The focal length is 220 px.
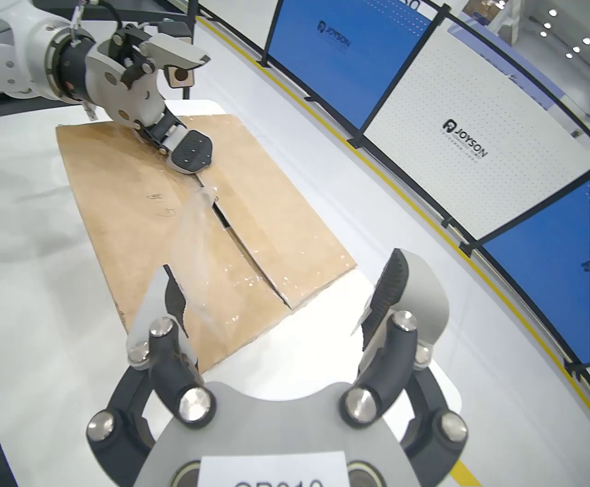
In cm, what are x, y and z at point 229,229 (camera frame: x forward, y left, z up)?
(23.8, 6.2, 1.3)

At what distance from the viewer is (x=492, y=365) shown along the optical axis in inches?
53.74

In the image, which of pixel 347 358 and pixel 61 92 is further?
pixel 347 358

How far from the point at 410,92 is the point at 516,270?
5.946 ft

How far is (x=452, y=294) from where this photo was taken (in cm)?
158.1

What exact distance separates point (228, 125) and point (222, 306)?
27.5 centimetres

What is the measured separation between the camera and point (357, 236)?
1515 mm

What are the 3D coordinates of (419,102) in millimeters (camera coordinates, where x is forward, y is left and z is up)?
(1783, -1116, 1193)

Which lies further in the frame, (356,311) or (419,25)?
(419,25)

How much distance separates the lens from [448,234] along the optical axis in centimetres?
202.0

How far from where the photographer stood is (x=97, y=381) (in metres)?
0.255

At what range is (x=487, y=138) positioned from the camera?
1589mm

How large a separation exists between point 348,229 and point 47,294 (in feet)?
4.755

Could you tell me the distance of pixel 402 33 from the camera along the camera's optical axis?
1608 mm

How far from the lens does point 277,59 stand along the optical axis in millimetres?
2374

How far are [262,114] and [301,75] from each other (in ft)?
2.820

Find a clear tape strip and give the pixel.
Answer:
(193,230)

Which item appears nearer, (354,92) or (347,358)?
(347,358)
